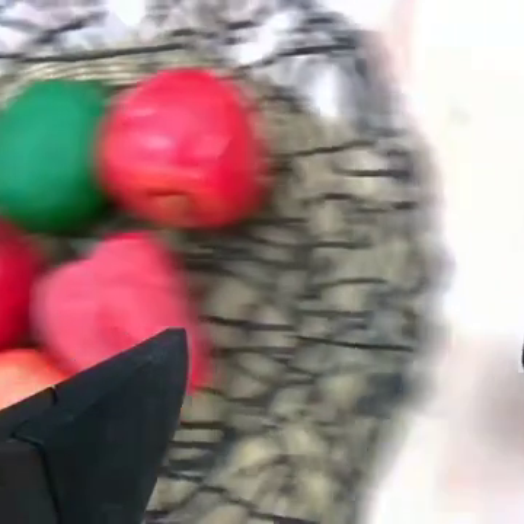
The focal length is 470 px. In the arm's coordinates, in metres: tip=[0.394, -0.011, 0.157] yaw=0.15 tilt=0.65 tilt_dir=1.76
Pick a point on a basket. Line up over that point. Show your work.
Basket: pixel (323, 363)
Where the gripper would land: (341, 385)
Gap right in the picture ≈ -0.009 m
Gap up in the picture ≈ 0.013 m
Picture right, in the arm's axes = (cos(yaw), sin(yaw)) = (cos(0.15), sin(0.15)) = (0.989, 0.149)
Picture up, in the arm's axes = (-sin(yaw), cos(yaw)) = (-0.149, 0.989)
Move = gap right × picture right + gap up × picture up = -0.009 × (0.989, 0.149) + 0.013 × (-0.149, 0.989) = (-0.011, 0.012) m
Goal = tip + move = (0.394, -0.011) + (-0.011, 0.012) = (0.383, 0.001) m
Length of the move = √((-0.011)² + 0.012²) = 0.016 m
Lined up to begin with (within 0.02 m)? 0.016 < 0.02, so yes
